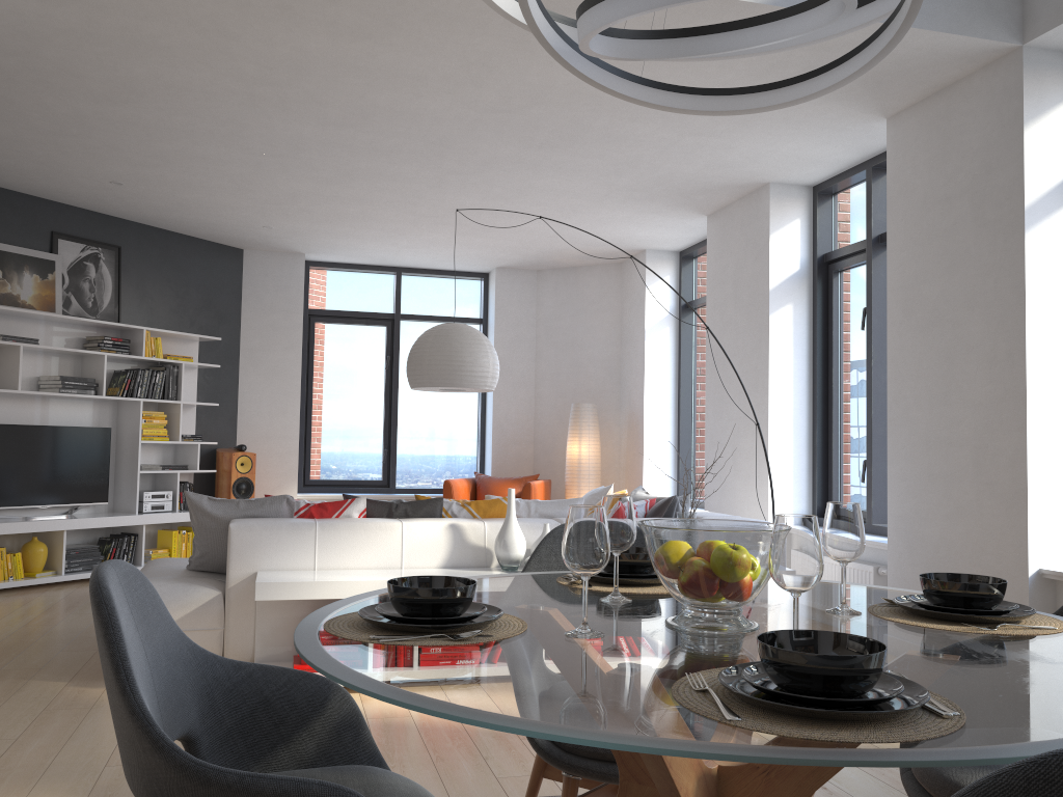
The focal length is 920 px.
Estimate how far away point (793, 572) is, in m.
1.400
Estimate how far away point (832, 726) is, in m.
1.189
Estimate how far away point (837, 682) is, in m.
1.144
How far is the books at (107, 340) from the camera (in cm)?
757.4
